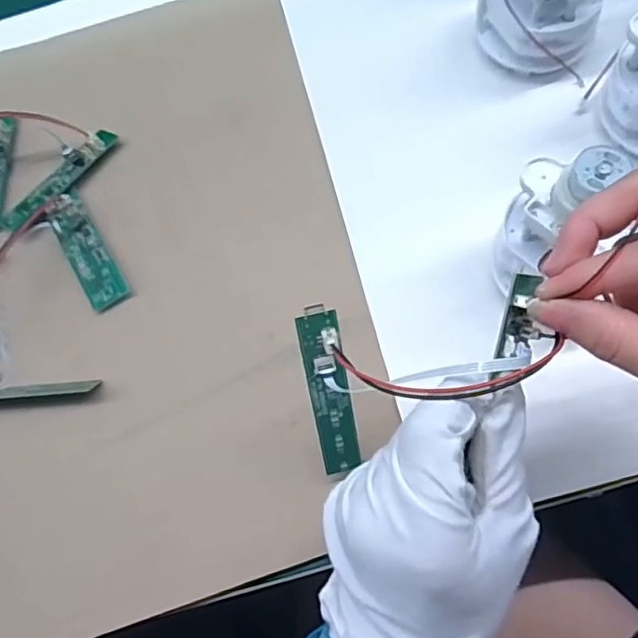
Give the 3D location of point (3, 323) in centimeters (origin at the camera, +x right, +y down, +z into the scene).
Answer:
(-16.2, 0.2, 32.3)

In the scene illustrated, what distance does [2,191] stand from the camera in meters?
0.377

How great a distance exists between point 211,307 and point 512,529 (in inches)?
7.97

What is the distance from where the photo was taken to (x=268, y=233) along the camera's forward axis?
345mm

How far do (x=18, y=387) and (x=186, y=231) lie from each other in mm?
120

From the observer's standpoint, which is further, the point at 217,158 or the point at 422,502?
the point at 217,158

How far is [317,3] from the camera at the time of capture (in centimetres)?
40.6

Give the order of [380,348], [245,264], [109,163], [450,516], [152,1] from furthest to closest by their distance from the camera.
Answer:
[152,1] > [109,163] > [245,264] > [380,348] > [450,516]

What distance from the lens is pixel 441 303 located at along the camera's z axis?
0.321m

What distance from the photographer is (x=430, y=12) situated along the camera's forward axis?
15.34 inches

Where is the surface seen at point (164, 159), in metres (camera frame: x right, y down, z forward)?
(-0.092, -0.097, 0.374)

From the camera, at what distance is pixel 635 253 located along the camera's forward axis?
17.6 centimetres

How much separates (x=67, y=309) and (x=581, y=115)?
0.313 metres

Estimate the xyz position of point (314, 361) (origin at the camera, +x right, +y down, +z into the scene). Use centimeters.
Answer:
(-0.1, 1.7, 25.0)

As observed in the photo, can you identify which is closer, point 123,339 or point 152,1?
point 123,339

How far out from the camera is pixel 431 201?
350 mm

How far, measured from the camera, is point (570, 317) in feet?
0.620

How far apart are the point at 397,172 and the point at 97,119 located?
250 millimetres

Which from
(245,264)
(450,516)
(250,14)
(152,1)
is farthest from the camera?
(250,14)

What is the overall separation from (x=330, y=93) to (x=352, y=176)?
62mm

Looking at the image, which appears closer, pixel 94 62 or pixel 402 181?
pixel 402 181

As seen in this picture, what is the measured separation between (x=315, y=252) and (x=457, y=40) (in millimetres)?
168

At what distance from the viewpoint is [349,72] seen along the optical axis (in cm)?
37.9
